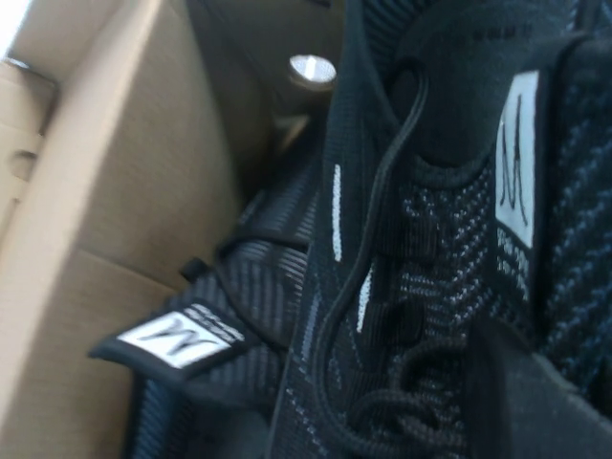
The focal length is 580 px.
Input: Say the depth of the box wall at (116, 191). [centimeters] Reply in plain English.
Output: Approximately 22.9 centimetres.
Input: Which one is more distant from the lens: the spot at (261, 363) or the spot at (373, 309)? Reply in plain English.
Output: I'd go with the spot at (261, 363).
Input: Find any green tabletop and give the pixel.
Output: The camera can't see the green tabletop from here.
Input: Which object, the spot at (281, 280) or the spot at (562, 312), has more distance to the camera? Reply in plain English.
Output: The spot at (281, 280).
